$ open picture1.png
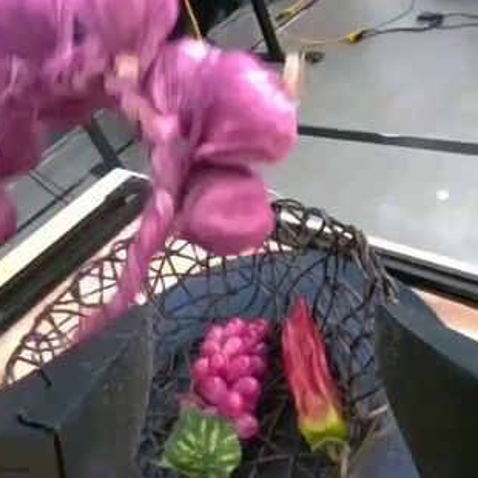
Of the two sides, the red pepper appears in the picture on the right.
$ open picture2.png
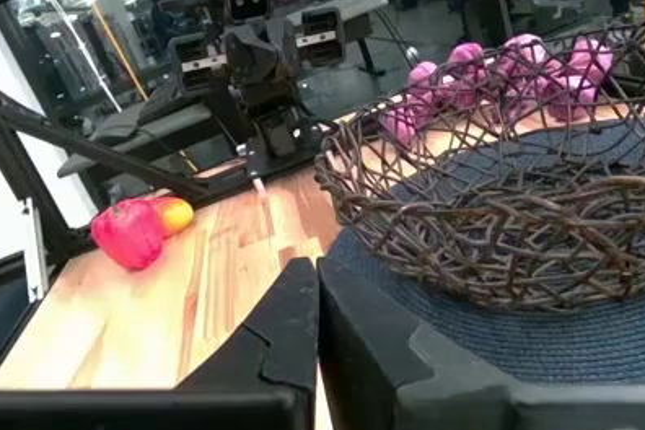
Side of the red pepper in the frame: left.
